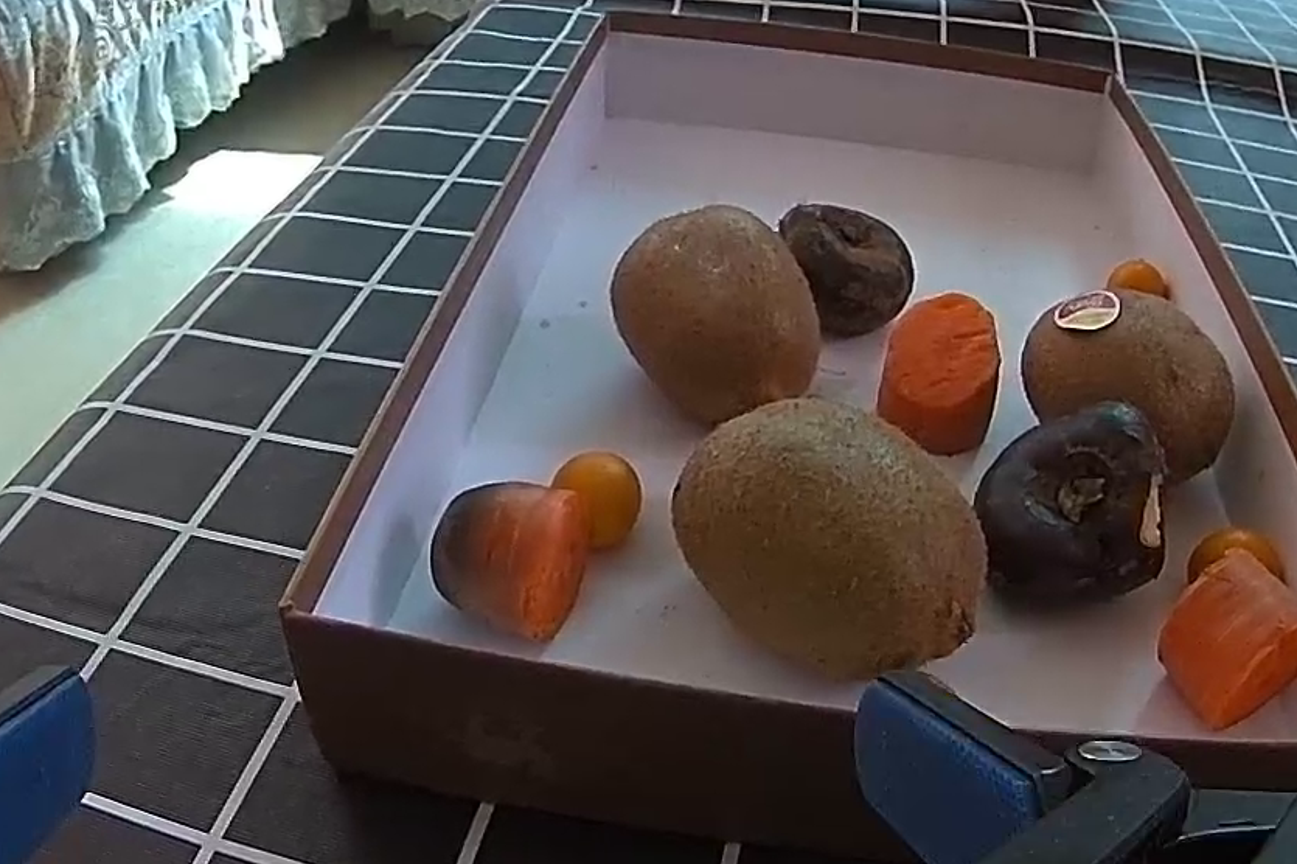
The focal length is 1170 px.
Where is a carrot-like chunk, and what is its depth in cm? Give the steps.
Location: (516, 558)
Edges: (434, 535), (584, 576)
Span in the image = √((584 − 434)² + (576 − 535)²) = 156 px
True span ≈ 3.2 cm
Distance from the camera = focal length × true span / span in the image = 1170 × 3.2 / 156 = 24.0 cm
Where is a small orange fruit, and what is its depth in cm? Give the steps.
Location: (601, 496)
Edges: (578, 454), (629, 535)
Span in the image = √((629 − 578)² + (535 − 454)²) = 96 px
True span ≈ 2.2 cm
Distance from the camera = focal length × true span / span in the image = 1170 × 2.2 / 96 = 26.8 cm
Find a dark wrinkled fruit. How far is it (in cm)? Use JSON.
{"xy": [1075, 501], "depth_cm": 22.9}
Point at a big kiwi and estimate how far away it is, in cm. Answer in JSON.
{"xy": [827, 535], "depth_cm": 21.1}
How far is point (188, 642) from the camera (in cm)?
24.6
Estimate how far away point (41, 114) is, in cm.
121.0
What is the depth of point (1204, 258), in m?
0.289
